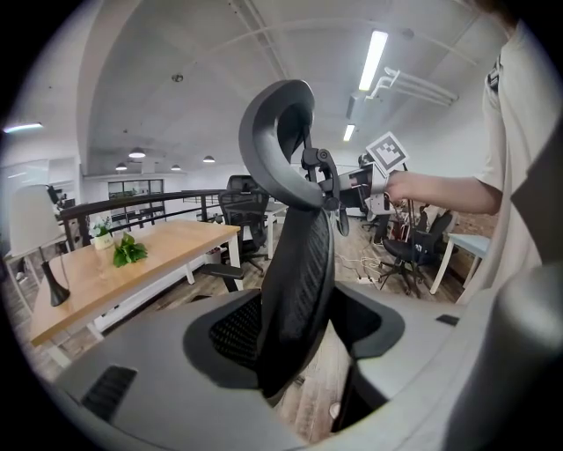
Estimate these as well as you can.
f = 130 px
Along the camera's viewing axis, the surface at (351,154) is 4.7 m out.
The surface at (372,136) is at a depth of 3.7 m.
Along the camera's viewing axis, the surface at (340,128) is 3.9 m out.
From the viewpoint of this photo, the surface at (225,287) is 1.3 m away.
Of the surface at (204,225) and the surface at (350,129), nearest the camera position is the surface at (204,225).
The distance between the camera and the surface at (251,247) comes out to 1.4 m.
